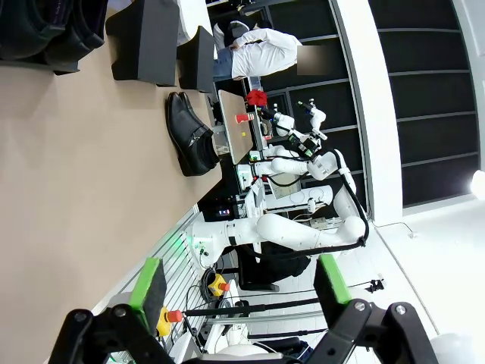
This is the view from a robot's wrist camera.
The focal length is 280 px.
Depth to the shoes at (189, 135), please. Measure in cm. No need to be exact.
Close to 80 centimeters.
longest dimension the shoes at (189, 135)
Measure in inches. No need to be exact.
I'd put the shoes at (189, 135) at 10 inches.
